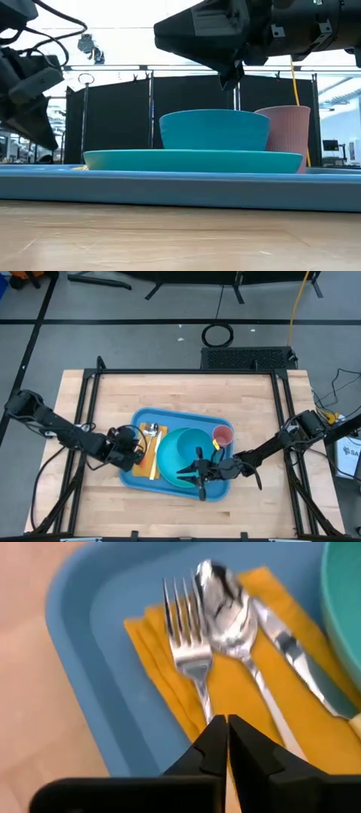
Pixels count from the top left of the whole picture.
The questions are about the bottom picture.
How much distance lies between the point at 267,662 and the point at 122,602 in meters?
0.12

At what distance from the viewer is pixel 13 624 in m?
0.19

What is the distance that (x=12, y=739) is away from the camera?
0.510 feet

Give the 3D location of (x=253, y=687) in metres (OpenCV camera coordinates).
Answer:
(0.046, 0.006, 0.152)

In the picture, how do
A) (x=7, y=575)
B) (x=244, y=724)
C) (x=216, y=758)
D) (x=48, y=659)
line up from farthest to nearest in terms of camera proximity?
(x=7, y=575) → (x=48, y=659) → (x=244, y=724) → (x=216, y=758)

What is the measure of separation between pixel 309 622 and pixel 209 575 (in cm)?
8.1

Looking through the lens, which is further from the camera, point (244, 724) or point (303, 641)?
point (303, 641)

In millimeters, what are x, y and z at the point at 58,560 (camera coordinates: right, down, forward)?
(-99, -96, 208)

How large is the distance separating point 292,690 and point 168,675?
0.08 metres

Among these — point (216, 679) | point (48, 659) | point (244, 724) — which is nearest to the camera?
point (244, 724)

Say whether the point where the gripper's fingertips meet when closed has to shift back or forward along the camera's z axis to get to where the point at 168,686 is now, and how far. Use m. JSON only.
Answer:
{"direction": "forward", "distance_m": 0.046}

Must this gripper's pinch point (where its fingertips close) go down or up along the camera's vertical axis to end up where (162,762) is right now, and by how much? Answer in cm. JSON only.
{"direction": "down", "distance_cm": 3.0}

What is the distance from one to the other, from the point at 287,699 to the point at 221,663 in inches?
1.88

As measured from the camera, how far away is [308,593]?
0.19 meters

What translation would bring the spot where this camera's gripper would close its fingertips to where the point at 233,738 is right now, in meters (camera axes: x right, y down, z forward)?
(0.000, 0.002, -0.020)

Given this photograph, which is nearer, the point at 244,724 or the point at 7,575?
the point at 244,724

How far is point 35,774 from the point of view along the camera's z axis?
5.82 inches

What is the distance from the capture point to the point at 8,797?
144mm

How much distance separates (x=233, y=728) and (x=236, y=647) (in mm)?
81

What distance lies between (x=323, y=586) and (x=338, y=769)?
0.374 ft

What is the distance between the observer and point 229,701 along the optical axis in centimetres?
14.9

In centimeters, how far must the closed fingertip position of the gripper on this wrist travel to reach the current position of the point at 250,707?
4.7

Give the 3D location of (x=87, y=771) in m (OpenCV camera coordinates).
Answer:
(-0.054, 0.055, 0.148)

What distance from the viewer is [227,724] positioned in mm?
94

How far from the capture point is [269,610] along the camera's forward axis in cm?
17.0

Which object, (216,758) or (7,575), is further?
(7,575)

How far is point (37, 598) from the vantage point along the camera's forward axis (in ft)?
0.64
